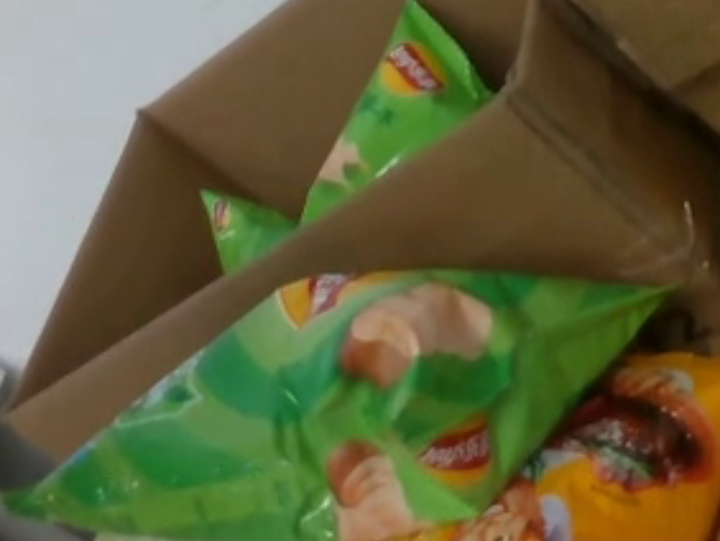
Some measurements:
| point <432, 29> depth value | 743mm |
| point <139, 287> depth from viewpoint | 812mm |
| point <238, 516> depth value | 544mm |
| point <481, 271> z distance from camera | 593mm |
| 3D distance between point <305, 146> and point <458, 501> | 365mm |
